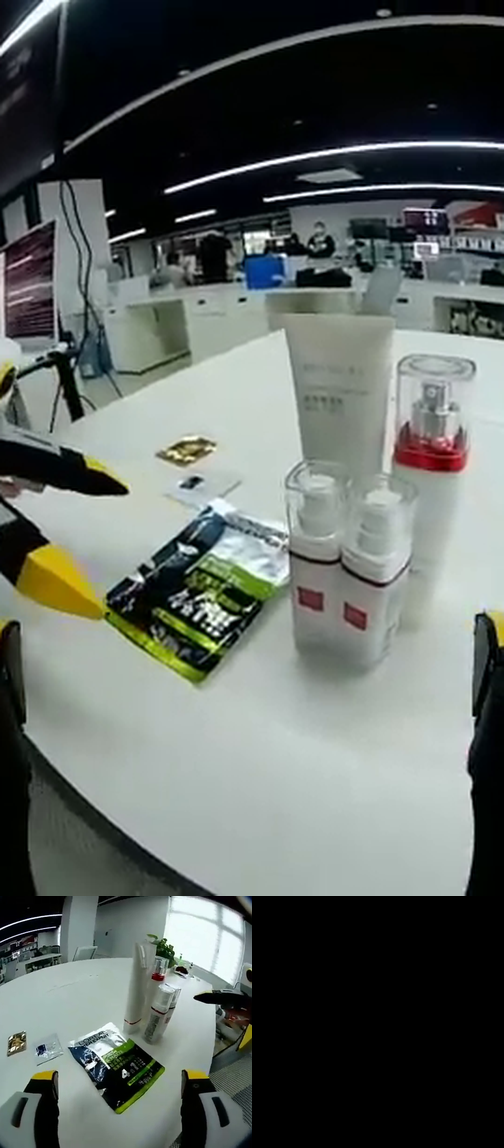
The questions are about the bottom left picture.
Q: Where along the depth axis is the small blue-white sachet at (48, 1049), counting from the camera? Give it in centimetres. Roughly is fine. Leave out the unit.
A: 18
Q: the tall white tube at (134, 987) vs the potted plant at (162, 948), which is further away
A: potted plant
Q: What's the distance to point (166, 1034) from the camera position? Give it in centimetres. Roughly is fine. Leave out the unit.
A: 27
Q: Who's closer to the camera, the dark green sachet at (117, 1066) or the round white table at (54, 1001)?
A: dark green sachet
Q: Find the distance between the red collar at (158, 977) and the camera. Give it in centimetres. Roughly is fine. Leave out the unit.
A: 20
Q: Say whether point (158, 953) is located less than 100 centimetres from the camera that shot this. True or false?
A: True.
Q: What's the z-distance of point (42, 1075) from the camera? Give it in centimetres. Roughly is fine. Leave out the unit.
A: 7
